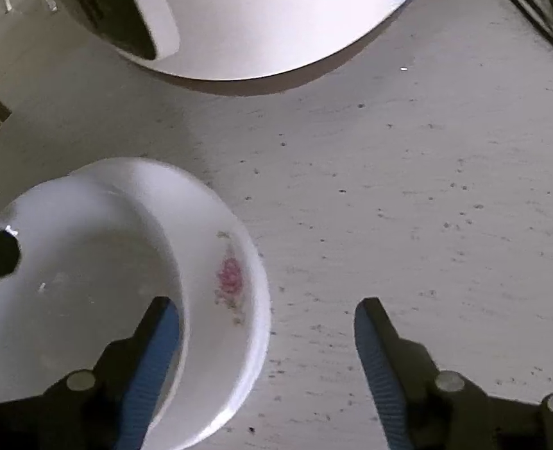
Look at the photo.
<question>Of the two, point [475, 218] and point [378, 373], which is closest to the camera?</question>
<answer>point [378, 373]</answer>
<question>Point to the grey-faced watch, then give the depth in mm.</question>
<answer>not visible</answer>
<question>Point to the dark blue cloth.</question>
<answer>not in this picture</answer>
